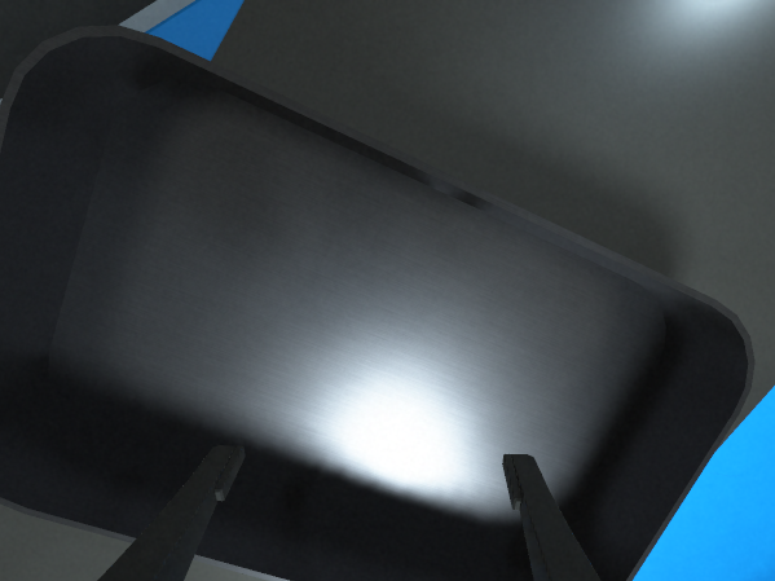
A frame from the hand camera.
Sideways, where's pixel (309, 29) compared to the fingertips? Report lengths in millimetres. Left 29mm.
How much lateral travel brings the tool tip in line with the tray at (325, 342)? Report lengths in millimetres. Left 28mm.
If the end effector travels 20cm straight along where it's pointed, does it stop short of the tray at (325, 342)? No.
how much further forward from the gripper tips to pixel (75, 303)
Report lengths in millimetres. Approx. 65mm.
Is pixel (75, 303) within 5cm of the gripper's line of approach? No.
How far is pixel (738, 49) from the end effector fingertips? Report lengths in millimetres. Approx. 213mm.
